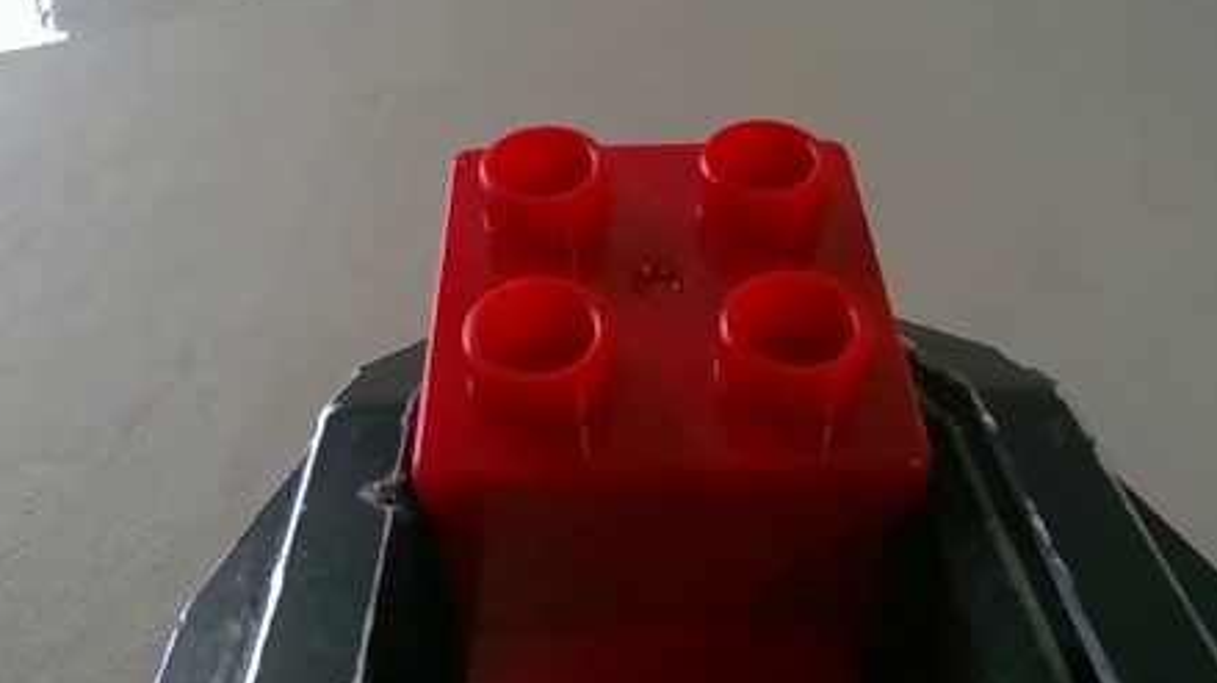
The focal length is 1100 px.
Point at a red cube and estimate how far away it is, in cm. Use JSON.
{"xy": [673, 449], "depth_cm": 6.5}
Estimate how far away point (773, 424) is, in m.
0.065
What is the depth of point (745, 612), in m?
0.074
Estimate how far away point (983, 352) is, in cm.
8.0
